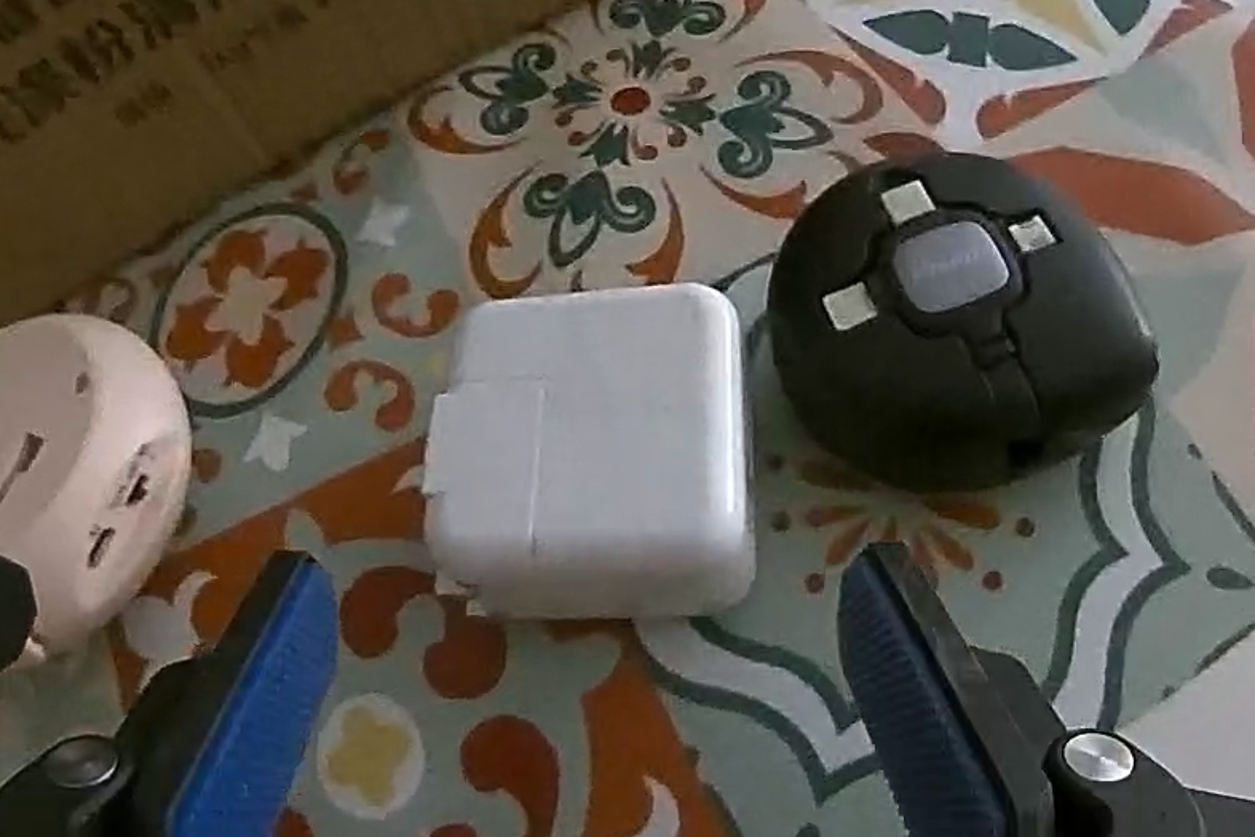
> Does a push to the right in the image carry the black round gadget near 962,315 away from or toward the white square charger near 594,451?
Away from
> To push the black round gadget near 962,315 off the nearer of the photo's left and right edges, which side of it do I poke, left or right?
Left
